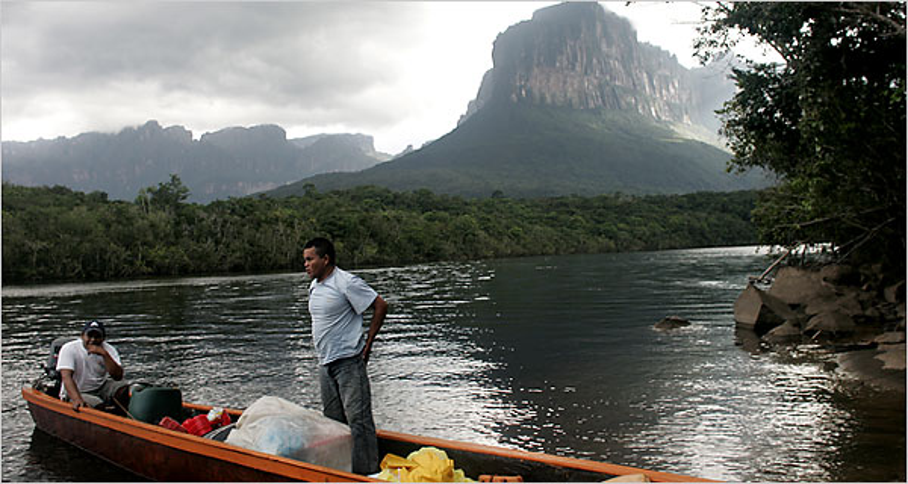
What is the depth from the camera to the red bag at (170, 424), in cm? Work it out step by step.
Edge pixels: (159, 421), (186, 430)
Physical span across the view ≈ 34.3 cm
Span in pixels = √((186 - 159)² + (430 - 421)²) = 28 px
Focal length ≈ 680 px
Depth = focal length × physical span / span in pixels = 680 × 34.3 / 28 = 833.0 cm
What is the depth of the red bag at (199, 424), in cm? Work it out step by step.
Edge pixels: (182, 425), (212, 425)
Physical span across the view ≈ 36.8 cm
Span in pixels = 212 - 182 = 30 px
Depth = focal length × physical span / span in pixels = 680 × 36.8 / 30 = 834.1 cm
